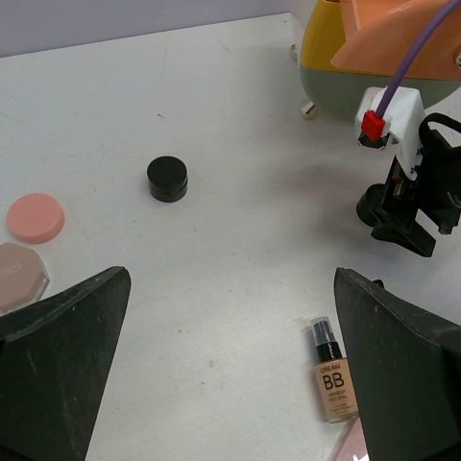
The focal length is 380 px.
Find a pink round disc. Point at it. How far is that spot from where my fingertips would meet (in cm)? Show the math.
Where the fingertips would meet: at (229, 276), depth: about 14.9 cm
Pink round disc: at (36, 217), depth: about 40.1 cm
Ahead = object depth - fingertip depth = 40.1 - 14.9 = 25.2 cm
Right of the fingertips: about -21.7 cm
Down from the fingertips: about -3.5 cm
Total distance = sqrt(ahead^2 + right^2 + down^2) = sqrt(25.2^2 + (-21.7)^2 + (-3.5)^2) = 33.4 cm
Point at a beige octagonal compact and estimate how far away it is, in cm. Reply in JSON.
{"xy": [5, 276], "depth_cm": 35.5}
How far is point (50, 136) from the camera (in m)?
0.471
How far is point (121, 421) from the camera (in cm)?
33.7
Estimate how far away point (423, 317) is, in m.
0.094
